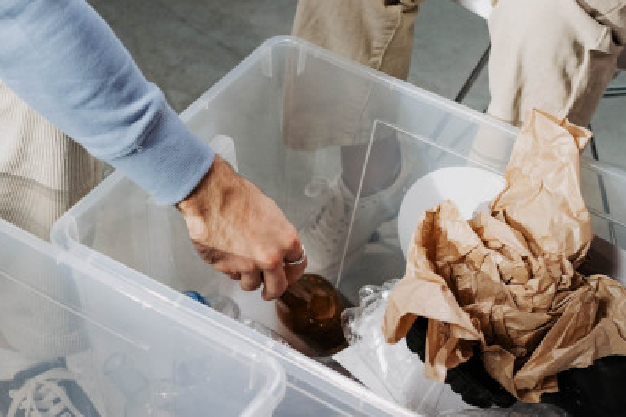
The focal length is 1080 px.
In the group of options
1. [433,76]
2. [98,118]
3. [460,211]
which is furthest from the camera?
[433,76]

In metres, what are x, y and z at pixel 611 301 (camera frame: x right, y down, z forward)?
(0.27, 0.08, 0.98)

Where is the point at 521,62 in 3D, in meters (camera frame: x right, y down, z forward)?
(0.22, -0.15, 1.14)

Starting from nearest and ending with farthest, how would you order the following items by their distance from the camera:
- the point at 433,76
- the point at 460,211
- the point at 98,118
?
the point at 98,118, the point at 460,211, the point at 433,76

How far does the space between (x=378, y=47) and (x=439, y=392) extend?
0.43m

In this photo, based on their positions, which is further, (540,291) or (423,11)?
(423,11)

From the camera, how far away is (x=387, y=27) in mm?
1250

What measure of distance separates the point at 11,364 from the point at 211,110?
0.32 m

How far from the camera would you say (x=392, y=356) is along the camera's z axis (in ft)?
3.40

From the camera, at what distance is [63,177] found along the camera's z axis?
107 centimetres

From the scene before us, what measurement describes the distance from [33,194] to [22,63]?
12.3 inches

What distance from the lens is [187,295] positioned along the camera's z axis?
3.06 ft

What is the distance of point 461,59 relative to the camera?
186 centimetres

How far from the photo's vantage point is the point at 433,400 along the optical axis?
1040 millimetres

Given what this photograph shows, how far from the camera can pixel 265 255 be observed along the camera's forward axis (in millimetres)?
893

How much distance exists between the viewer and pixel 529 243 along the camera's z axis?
98 centimetres

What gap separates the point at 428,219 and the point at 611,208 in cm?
22

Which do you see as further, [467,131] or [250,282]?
[467,131]

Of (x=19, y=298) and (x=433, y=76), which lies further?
(x=433, y=76)

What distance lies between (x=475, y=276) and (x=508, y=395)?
12 cm

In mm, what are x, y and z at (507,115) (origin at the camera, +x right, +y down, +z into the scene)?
(209, -100, 1169)

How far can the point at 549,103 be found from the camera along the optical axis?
3.74ft

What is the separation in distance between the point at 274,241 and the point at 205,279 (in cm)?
31
